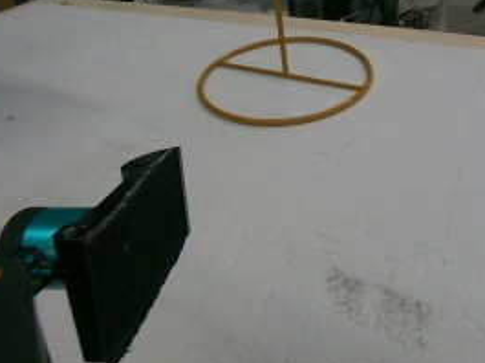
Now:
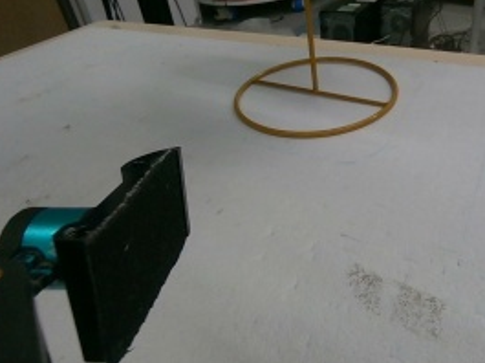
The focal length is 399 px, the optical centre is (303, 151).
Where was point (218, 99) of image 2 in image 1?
[181, 84]
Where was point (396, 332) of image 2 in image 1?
[380, 343]
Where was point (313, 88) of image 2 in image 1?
[283, 71]
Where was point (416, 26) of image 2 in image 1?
[385, 2]
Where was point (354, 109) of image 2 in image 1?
[327, 93]
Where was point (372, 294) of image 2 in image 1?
[353, 301]
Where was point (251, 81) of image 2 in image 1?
[216, 64]
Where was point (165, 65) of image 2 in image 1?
[121, 46]
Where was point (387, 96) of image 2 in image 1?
[361, 79]
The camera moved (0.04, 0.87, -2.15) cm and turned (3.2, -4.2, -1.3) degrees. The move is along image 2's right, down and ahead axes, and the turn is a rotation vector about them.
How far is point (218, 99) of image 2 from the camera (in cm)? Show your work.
In image 1: (181, 84)
Lens distortion: small
With the camera's turn undone = (181, 84) rotated by (-3.2, 4.2, 1.3) degrees = (214, 105)
Shift in y = 105 - 99 = 6 px, too small to triangulate
Depth ~ 40.0 cm
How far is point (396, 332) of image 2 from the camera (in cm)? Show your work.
In image 1: (380, 343)
Lens distortion: small
With the camera's turn undone = (380, 343) rotated by (-3.2, 4.2, 1.3) degrees = (409, 377)
Shift in y = 377 - 332 = 45 px
Pixels from centre = 377 - 151 = 226 px
Depth = (focal length * move down - pixels from centre * move ahead) / shift = (399 * 0.87 - 226 * (-2.15)) / 45 = (347.13 - (-485.9)) / 45 = 833.03 / 45 = 18.5 cm
